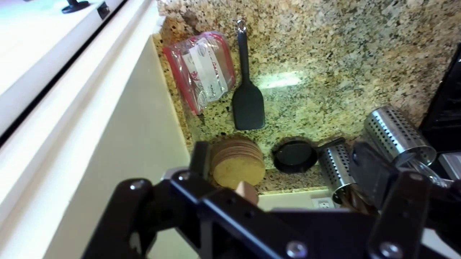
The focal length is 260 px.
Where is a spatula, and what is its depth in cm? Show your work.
Position in the image: (248, 107)
Opposite edges: (240, 19), (250, 130)
Span in pixels = √((250 - 240)² + (130 - 19)²) = 111 px
Real span ≈ 33.1 cm
Distance = focal length × real span / span in pixels = 260 × 33.1 / 111 = 77.5 cm
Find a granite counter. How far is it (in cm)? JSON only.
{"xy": [324, 64], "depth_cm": 73.7}
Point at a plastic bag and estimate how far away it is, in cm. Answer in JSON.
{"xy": [207, 72], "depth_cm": 64.5}
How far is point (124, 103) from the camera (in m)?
0.407
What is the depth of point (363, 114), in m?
0.856
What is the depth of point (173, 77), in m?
0.628
